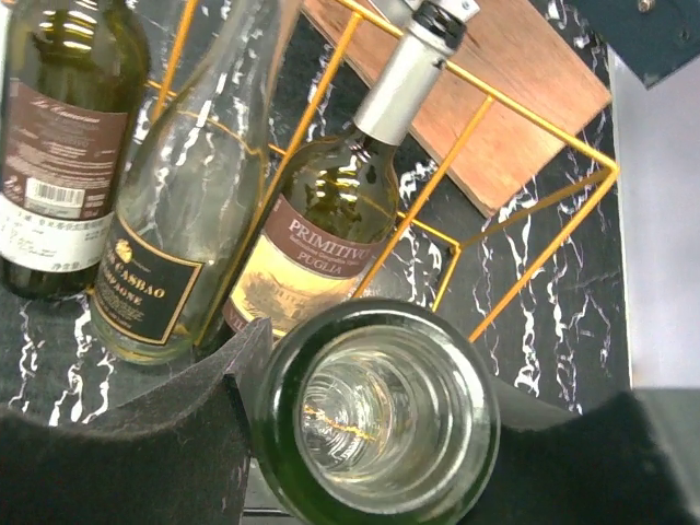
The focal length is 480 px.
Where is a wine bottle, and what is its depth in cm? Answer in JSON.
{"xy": [77, 60], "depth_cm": 25.4}
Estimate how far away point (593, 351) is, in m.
0.48
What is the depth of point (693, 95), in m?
0.48
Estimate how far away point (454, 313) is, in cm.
45.5
